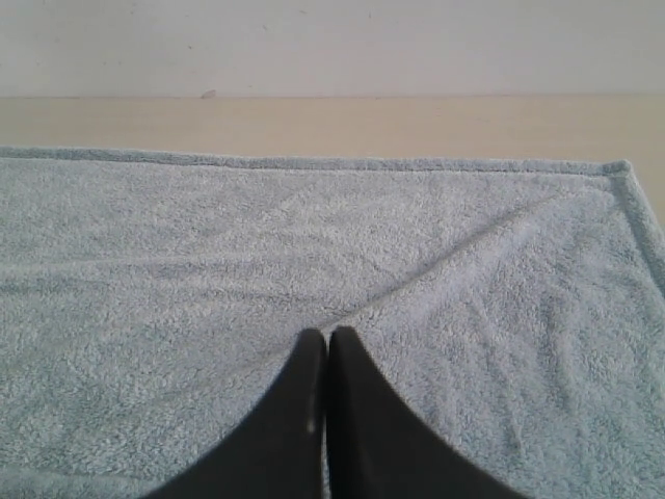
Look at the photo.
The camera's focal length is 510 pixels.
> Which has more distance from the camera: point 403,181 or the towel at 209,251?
point 403,181
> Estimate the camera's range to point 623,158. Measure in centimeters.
about 50.2 centimeters
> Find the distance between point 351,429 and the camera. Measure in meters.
about 0.077 meters
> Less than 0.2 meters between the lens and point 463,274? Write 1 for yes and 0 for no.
0
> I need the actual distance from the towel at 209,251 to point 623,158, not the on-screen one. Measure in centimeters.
about 40.2 centimeters
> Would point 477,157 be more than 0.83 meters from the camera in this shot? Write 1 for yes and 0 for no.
0
